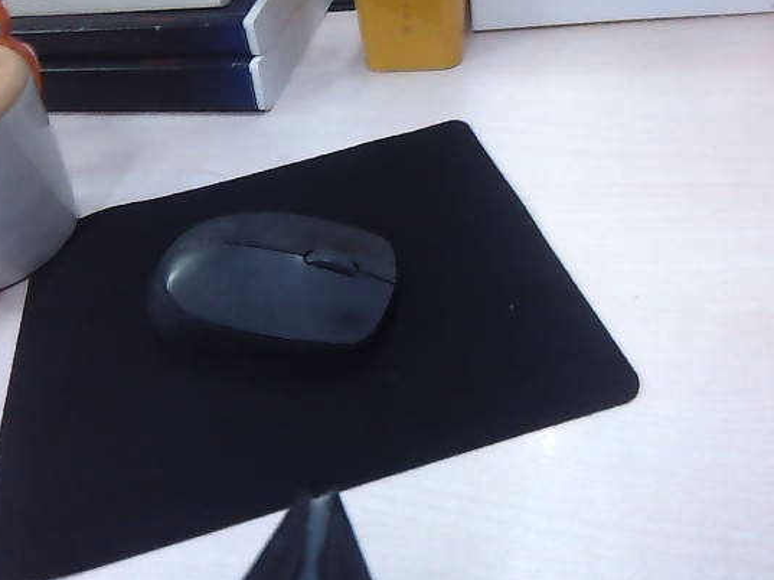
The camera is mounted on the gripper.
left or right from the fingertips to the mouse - Left.
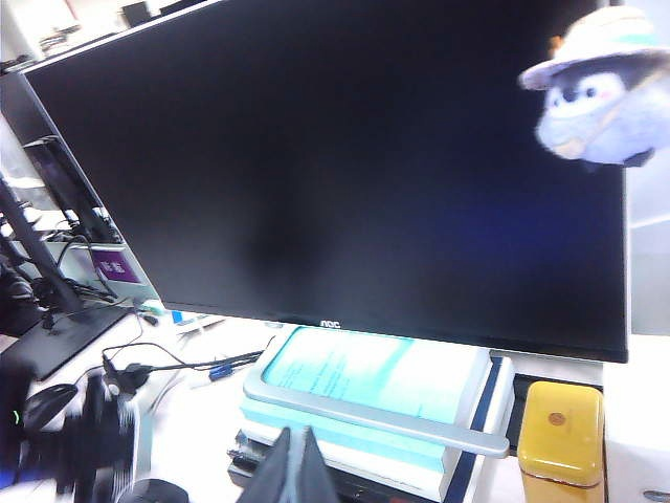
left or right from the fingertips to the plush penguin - Right.
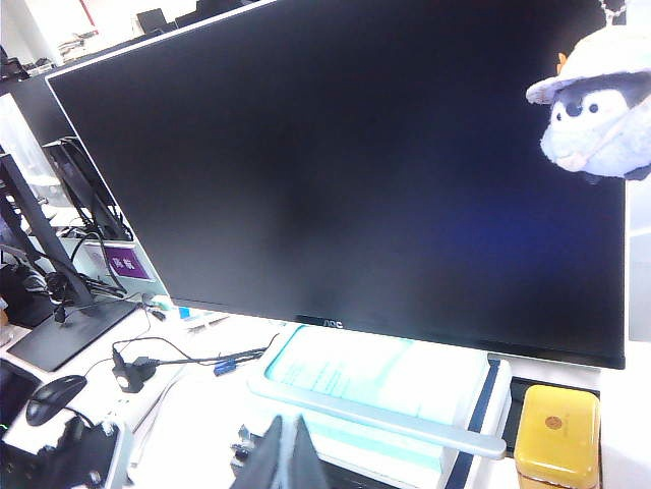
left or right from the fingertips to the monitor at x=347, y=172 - Right.
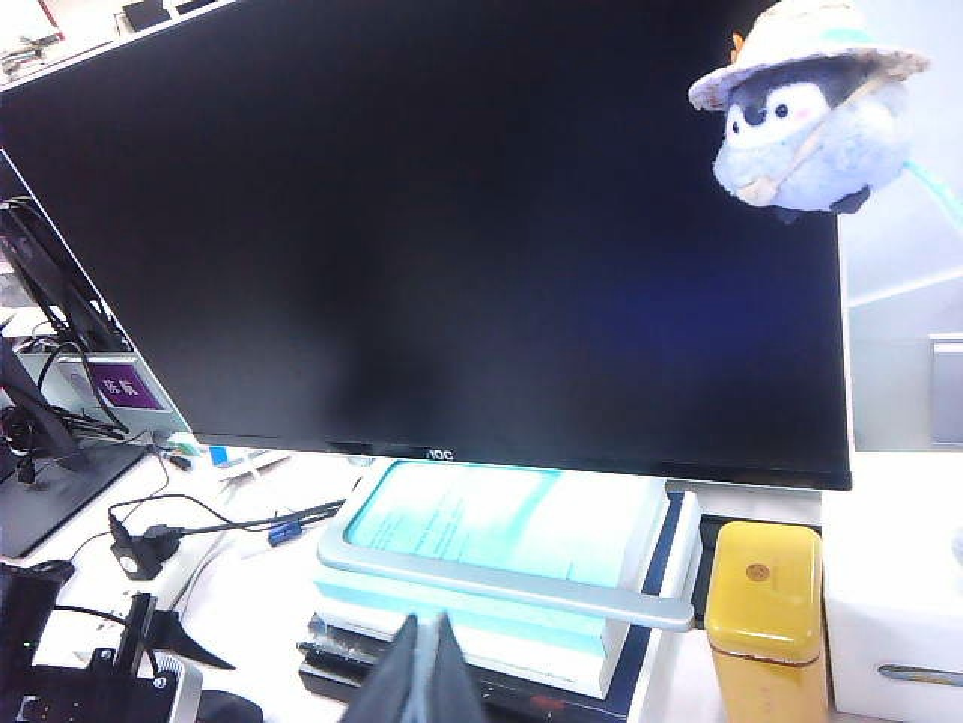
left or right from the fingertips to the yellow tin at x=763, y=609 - Right.
